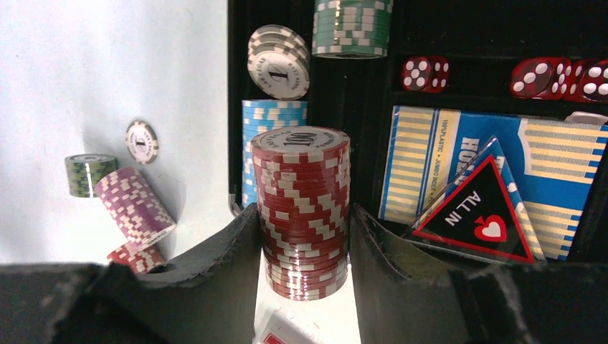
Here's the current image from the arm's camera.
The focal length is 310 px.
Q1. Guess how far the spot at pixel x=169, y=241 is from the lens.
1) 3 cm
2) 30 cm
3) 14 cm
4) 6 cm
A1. 2

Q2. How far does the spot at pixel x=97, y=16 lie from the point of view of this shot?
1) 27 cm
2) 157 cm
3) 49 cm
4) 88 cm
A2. 1

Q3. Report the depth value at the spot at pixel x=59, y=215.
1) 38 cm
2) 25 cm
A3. 1

